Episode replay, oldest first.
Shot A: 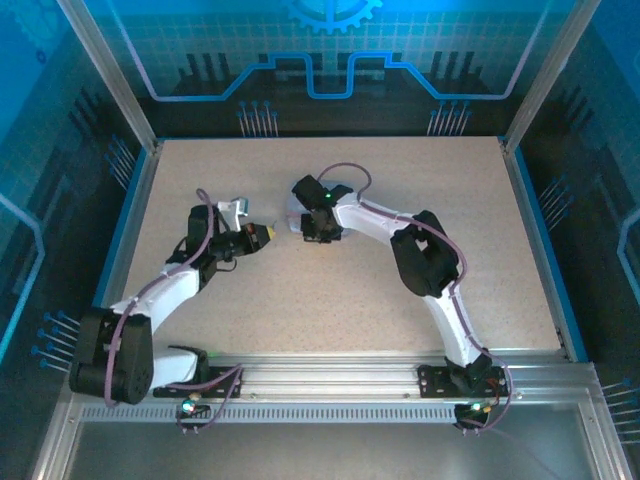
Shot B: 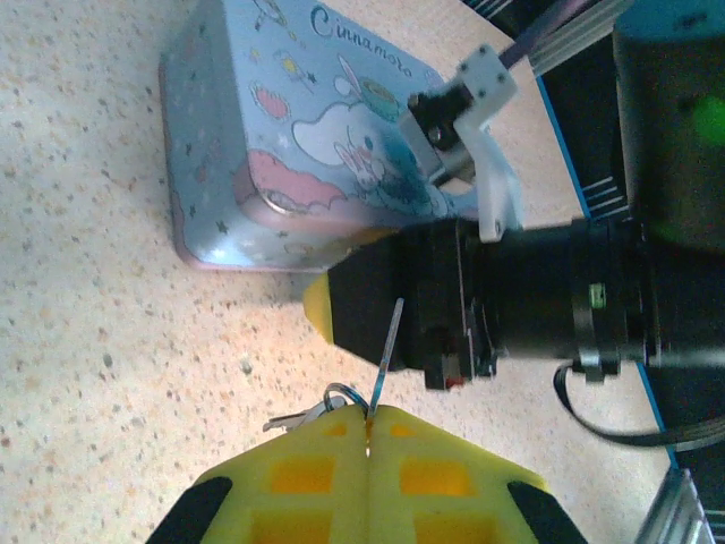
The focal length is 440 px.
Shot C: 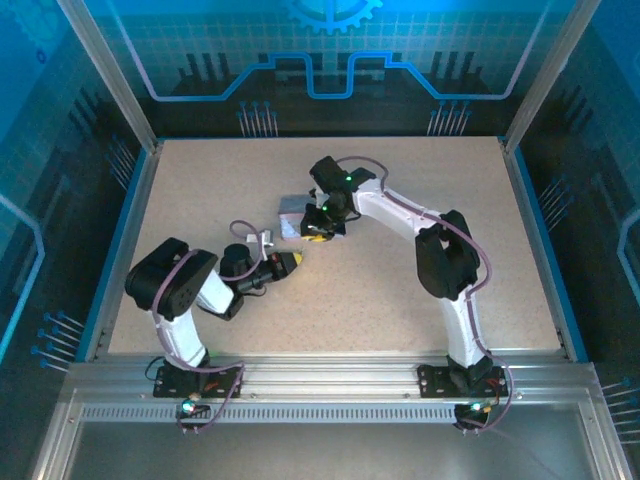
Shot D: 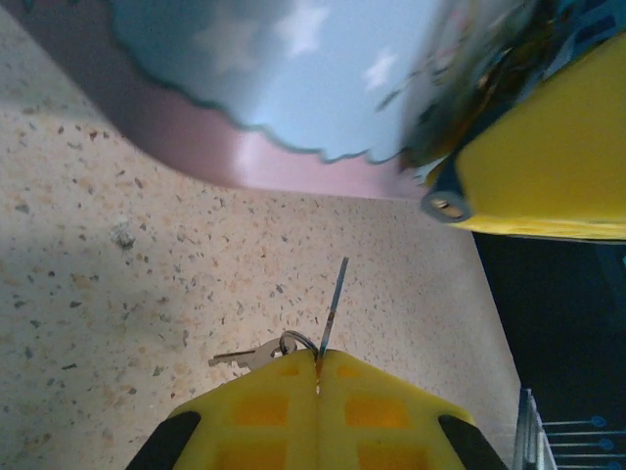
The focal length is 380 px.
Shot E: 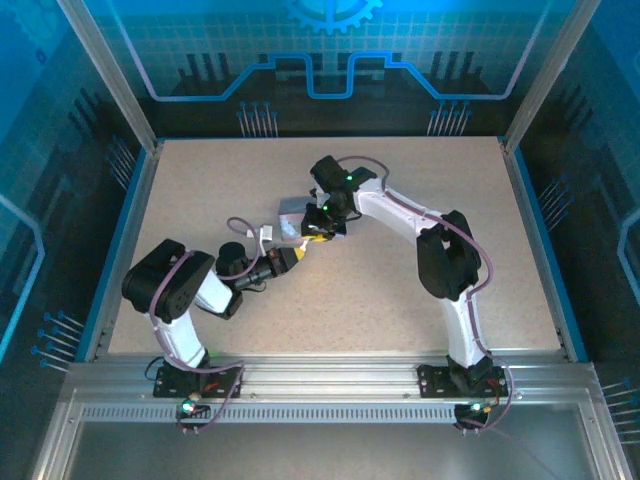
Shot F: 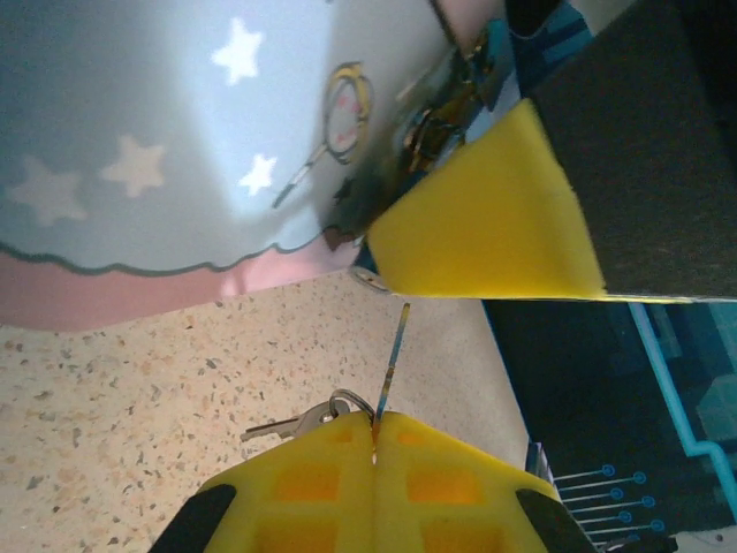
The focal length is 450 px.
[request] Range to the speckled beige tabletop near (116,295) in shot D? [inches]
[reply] Around 4 in
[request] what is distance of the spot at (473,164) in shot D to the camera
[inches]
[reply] Around 3 in
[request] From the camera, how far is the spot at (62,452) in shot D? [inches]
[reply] Around 3 in
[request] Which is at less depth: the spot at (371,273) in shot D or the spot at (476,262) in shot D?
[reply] The spot at (371,273) in shot D
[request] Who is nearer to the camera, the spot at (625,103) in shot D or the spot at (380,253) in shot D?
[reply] The spot at (625,103) in shot D
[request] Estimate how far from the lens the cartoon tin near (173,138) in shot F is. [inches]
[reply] Around 2 in
